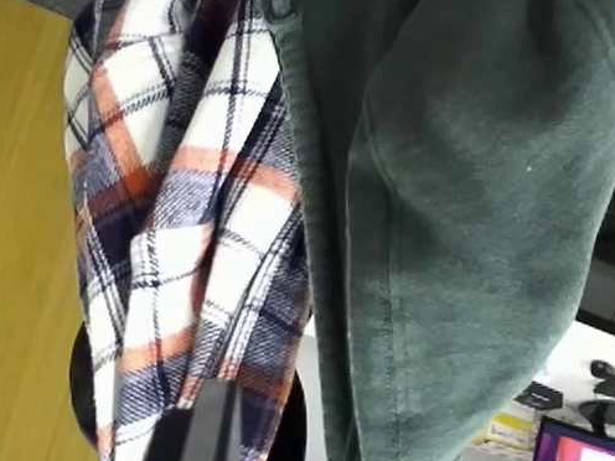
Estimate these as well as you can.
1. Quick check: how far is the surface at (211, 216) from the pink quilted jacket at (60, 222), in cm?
I'd need a view that shows the pink quilted jacket, and this one doesn't.
2. Camera distance of the surface at (561, 361), in cm?
I'd estimate 236.5 centimeters.
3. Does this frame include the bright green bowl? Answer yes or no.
no
4. Give a pixel on the green jacket, and its distance along the optical axis in cm.
(501, 186), 30.4 centimeters
5. The surface at (569, 181) — depth, in cm?
That's 29.6 centimeters.
